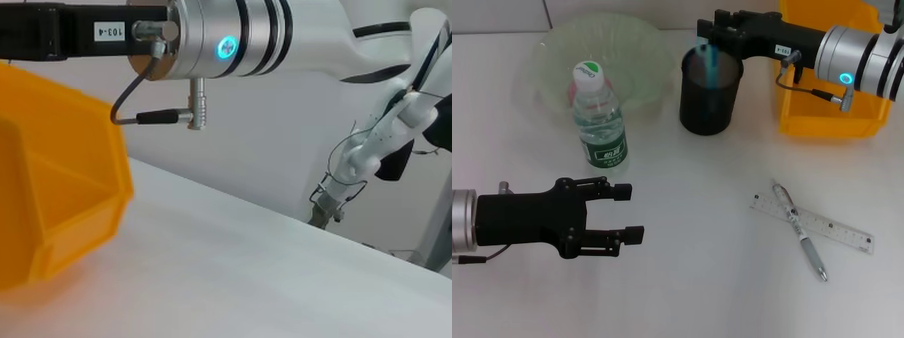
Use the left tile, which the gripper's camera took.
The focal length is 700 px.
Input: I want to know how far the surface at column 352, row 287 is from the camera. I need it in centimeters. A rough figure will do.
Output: about 67 centimeters
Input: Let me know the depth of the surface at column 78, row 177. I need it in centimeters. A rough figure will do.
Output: about 53 centimeters
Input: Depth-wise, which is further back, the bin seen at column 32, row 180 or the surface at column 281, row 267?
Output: the surface at column 281, row 267
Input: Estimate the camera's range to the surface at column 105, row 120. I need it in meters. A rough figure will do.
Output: about 0.52 meters
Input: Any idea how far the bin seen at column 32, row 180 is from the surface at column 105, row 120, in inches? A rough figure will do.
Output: about 5 inches
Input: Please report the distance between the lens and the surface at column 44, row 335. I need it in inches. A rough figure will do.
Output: about 17 inches
